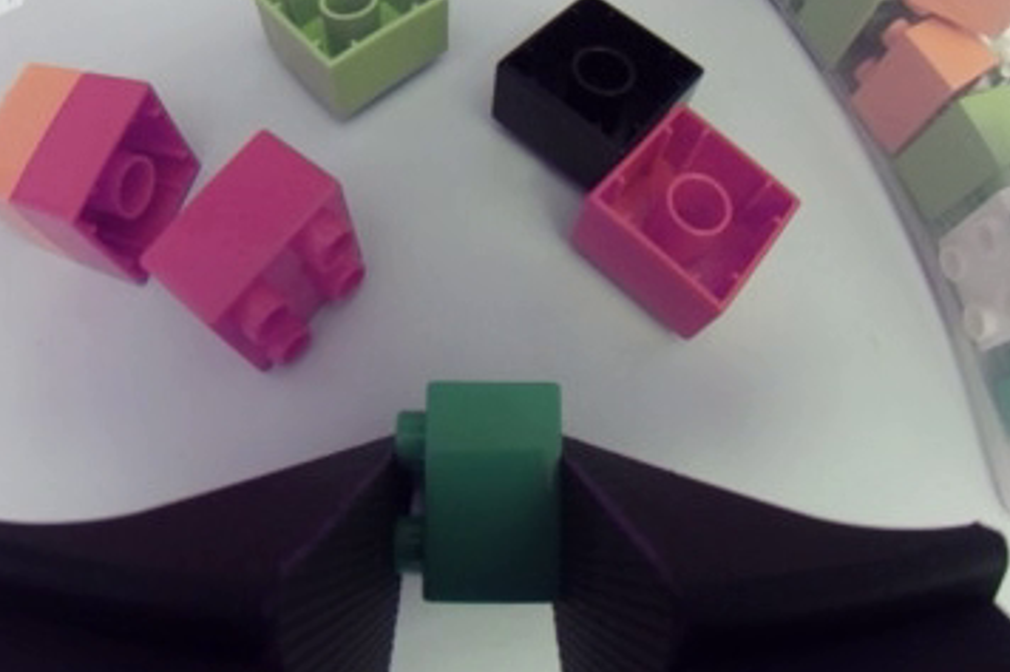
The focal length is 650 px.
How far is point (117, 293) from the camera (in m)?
0.12
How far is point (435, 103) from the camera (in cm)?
14.6
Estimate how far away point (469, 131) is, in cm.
14.3
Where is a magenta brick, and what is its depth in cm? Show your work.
Position in the image: (256, 259)
Opposite edges: (207, 322), (331, 177)
Span in the image = √((331 − 207)² + (322 − 177)²) = 191 px
Actual span ≈ 3.0 cm
Depth = focal length × actual span / span in the image = 650 × 3.0 / 191 = 10.2 cm
